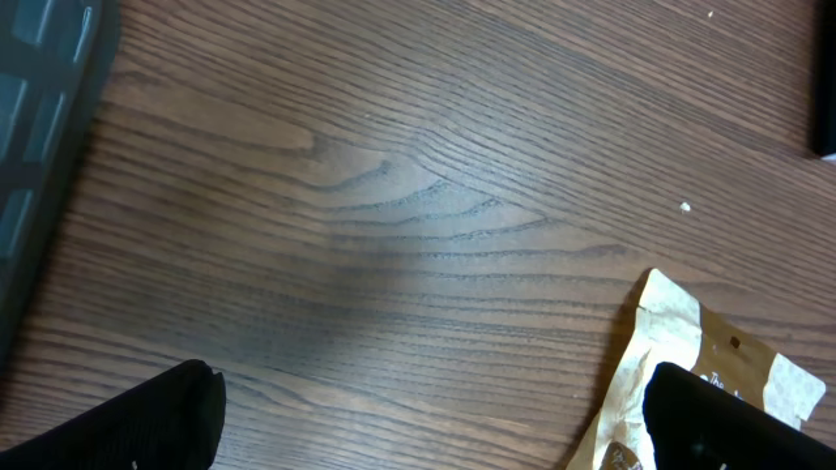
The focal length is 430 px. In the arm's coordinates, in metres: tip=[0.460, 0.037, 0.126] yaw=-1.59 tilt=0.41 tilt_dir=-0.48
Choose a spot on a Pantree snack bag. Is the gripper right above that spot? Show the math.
Pantree snack bag: at (683, 334)
Spot straight below the gripper: (369, 278)
Offset right in the picture ≈ 0.196 m
Offset up in the picture ≈ -0.041 m
Picture right, in the arm's axes = (cos(yaw), sin(yaw)) = (cos(-1.59), sin(-1.59)) = (-0.019, -1.000)
Picture up, in the arm's axes = (-sin(yaw), cos(yaw)) = (1.000, -0.019)
Move = offset right × picture right + offset up × picture up = 0.196 × (-0.019, -1.000) + (-0.041) × (1.000, -0.019) = (-0.045, -0.195) m
Target = tip + move = (0.460, 0.037) + (-0.045, -0.195) = (0.415, -0.158) m
Distance to move = √((-0.045)² + (-0.195)²) = 0.200 m
Lined up (within 0.02 m)? 0.200 ≥ 0.02, so no
